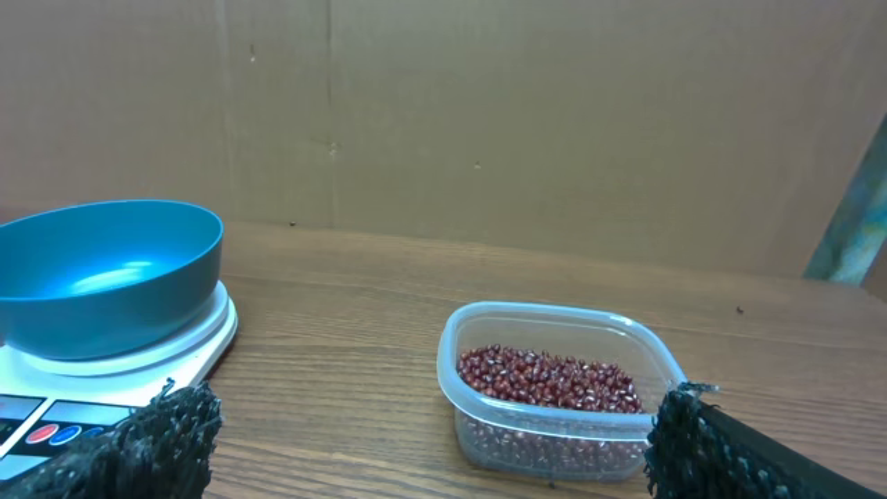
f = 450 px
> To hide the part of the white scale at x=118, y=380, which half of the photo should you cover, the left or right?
left
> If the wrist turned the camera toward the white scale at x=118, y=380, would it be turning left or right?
left
